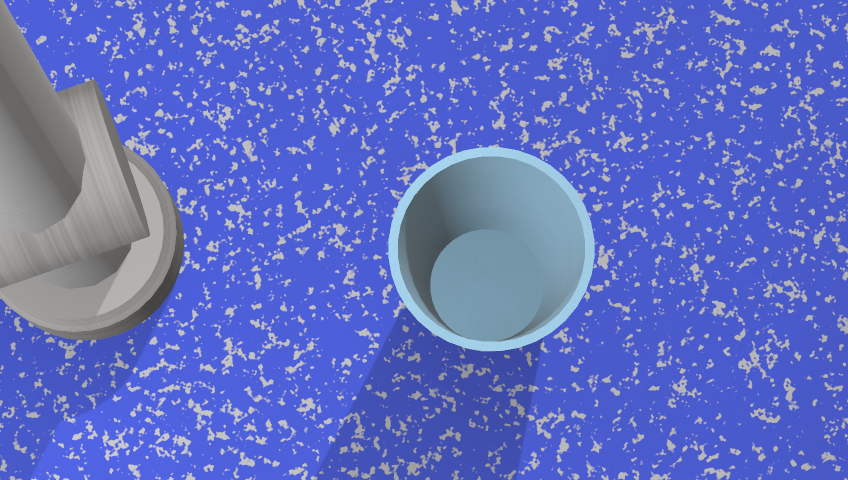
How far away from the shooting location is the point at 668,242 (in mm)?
933

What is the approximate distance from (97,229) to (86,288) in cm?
10.4

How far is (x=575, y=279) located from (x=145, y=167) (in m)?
0.160

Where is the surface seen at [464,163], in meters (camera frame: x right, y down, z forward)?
(0.013, -0.025, 0.846)

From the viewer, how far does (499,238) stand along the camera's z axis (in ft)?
3.051

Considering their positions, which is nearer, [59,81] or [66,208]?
[66,208]

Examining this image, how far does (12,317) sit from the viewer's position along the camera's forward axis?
931 mm

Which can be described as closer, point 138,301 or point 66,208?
point 66,208

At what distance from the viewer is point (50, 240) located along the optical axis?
79.4 cm

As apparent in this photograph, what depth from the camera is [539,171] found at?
0.843 metres

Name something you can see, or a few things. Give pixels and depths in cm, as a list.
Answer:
- cup [491,249]: 92.9 cm

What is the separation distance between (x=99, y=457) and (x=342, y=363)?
9.2cm

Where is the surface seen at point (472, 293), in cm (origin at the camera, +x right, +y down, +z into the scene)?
(1.7, 1.9, 92.7)

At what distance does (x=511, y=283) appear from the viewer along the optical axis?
92.8 cm

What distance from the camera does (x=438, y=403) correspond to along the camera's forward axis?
36.44 inches

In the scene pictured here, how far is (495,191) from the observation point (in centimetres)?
88.2

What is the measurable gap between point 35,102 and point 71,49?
0.752ft
